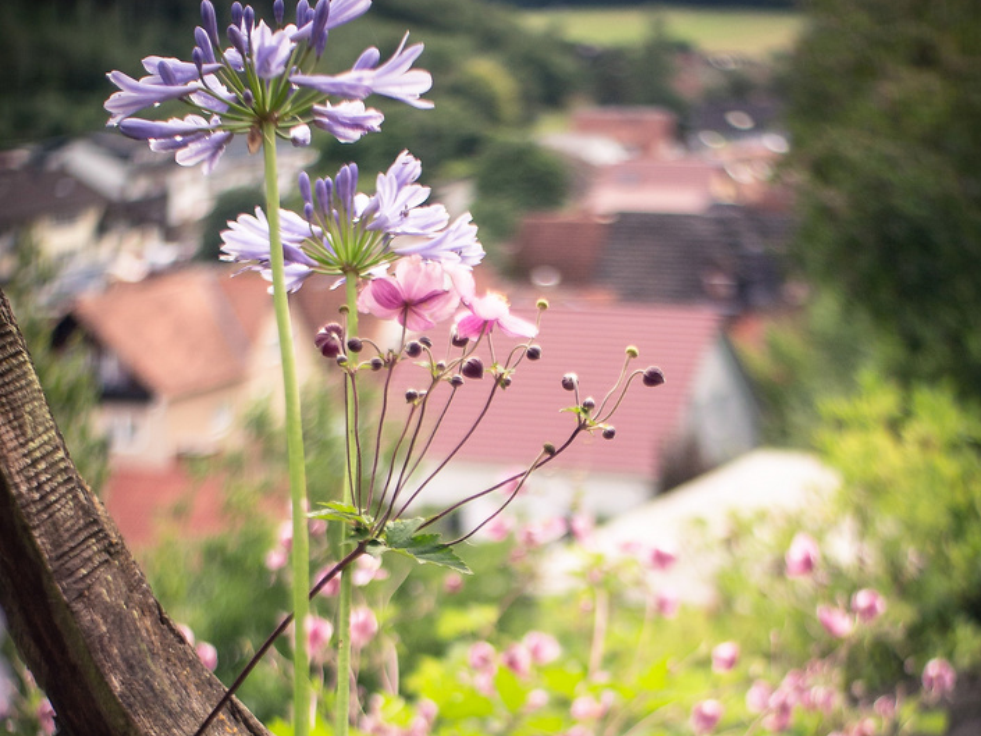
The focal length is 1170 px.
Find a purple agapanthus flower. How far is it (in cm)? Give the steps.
Location: (263, 81)
Edge pixels: (106, 107), (419, 54)
Span in the image = sqrt((419 - 106)^2 + (107 - 54)^2) = 317 px
Actual span: about 17.5 cm
Distance = focal length * actual span / span in the image = 1170 * 17.5 / 317 = 64.6 cm
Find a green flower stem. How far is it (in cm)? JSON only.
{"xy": [301, 658], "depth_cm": 64.8}
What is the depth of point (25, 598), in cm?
78.8
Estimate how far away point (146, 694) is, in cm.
80.4
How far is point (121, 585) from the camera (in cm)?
81.6
